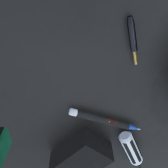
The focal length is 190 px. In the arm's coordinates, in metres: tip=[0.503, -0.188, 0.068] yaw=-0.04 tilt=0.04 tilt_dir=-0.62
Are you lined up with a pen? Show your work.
Pen: pixel (101, 119)
Going straight down, the gripper lands at: (90, 43)
Offset right in the image ≈ 0.016 m
Offset up in the image ≈ -0.107 m
Image right, in the arm's axes = (cos(yaw), sin(yaw)) = (cos(-0.04), sin(-0.04)) = (0.999, -0.040)
Image up, in the arm's axes = (-sin(yaw), cos(yaw)) = (0.040, 0.999)
Move = offset right × image right + offset up × image up = 0.016 × (0.999, -0.040) + (-0.107) × (0.040, 0.999) = (0.012, -0.108) m
Target = tip + move = (0.503, -0.188) + (0.012, -0.108) = (0.515, -0.296) m
Length of the move = √(0.012² + (-0.108)²) = 0.109 m
Lined up (within 0.02 m)? 0.109 ≥ 0.02, so no
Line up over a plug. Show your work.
Plug: pixel (132, 37)
Going straight down, the gripper lands at: (90, 43)
Offset right in the image ≈ 0.043 m
Offset up in the image ≈ 0.009 m
Image right, in the arm's axes = (cos(yaw), sin(yaw)) = (cos(-0.04), sin(-0.04)) = (0.999, -0.040)
Image up, in the arm's axes = (-sin(yaw), cos(yaw)) = (0.040, 0.999)
Move = offset right × image right + offset up × image up = 0.043 × (0.999, -0.040) + 0.009 × (0.040, 0.999) = (0.043, 0.007) m
Target = tip + move = (0.503, -0.188) + (0.043, 0.007) = (0.546, -0.181) m
Length of the move = √(0.043² + 0.007²) = 0.044 m
Lined up already (within 0.02 m)? 0.044 ≥ 0.02, so no
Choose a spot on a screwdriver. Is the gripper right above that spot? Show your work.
Screwdriver: pixel (130, 148)
Going straight down, the gripper lands at: (90, 43)
Offset right in the image ≈ 0.060 m
Offset up in the image ≈ -0.156 m
Image right, in the arm's axes = (cos(yaw), sin(yaw)) = (cos(-0.04), sin(-0.04)) = (0.999, -0.040)
Image up, in the arm's axes = (-sin(yaw), cos(yaw)) = (0.040, 0.999)
Move = offset right × image right + offset up × image up = 0.060 × (0.999, -0.040) + (-0.156) × (0.040, 0.999) = (0.054, -0.158) m
Target = tip + move = (0.503, -0.188) + (0.054, -0.158) = (0.557, -0.346) m
Length of the move = √(0.054² + (-0.158)²) = 0.167 m
Lined up (within 0.02 m)? 0.167 ≥ 0.02, so no
